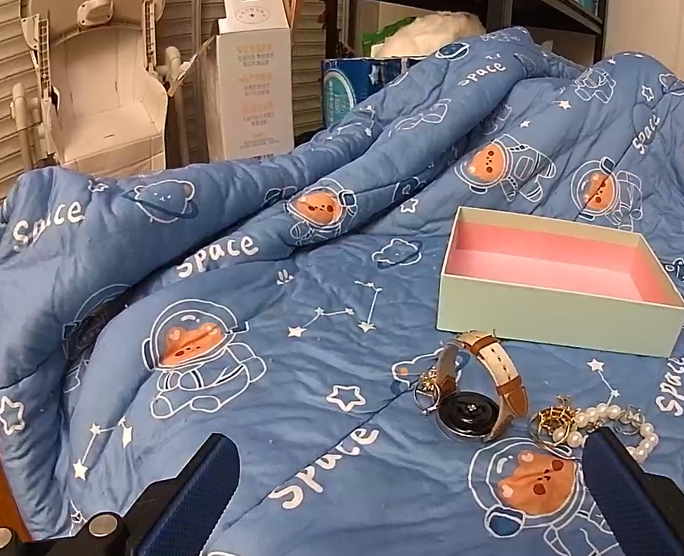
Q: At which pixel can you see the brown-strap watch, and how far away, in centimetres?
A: column 476, row 392, 26.1 cm
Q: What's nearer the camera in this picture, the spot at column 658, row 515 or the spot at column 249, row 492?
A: spot at column 658, row 515
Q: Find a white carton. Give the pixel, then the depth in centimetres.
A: column 254, row 75, 60.2 cm
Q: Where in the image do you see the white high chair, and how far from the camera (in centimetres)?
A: column 93, row 69, 107.0 cm
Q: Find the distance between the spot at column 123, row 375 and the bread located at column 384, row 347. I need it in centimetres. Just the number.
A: not visible
